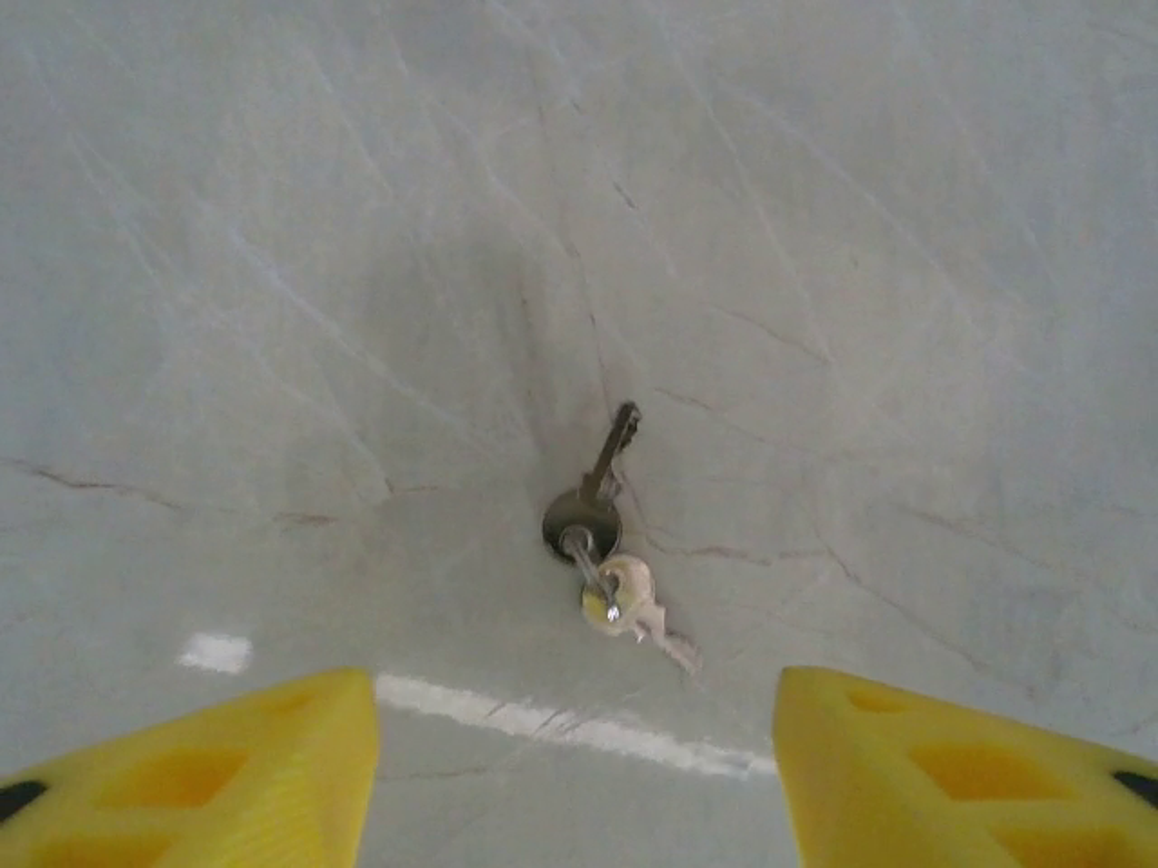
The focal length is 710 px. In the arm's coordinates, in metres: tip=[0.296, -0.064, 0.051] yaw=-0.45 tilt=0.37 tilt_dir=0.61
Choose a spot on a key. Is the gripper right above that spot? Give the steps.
Key: at (605, 472)
Spot straight below the gripper: (536, 606)
Offset right in the picture ~ 0.012 m
Offset up in the picture ~ 0.024 m
Picture right, in the arm's axes = (cos(yaw), sin(yaw)) = (cos(-0.45), sin(-0.45)) = (0.900, -0.435)
Picture up, in the arm's axes = (-sin(yaw), cos(yaw)) = (0.435, 0.900)
Move = offset right * picture right + offset up * picture up = 0.012 * (0.900, -0.435) + 0.024 * (0.435, 0.900) = (0.021, 0.016) m
Goal = tip + move = (0.296, -0.064) + (0.021, 0.016) = (0.317, -0.048) m
Distance to move = sqrt(0.021**2 + 0.016**2) = 0.026 m
Lined up (within 0.02 m)? 0.026 >= 0.02, so no
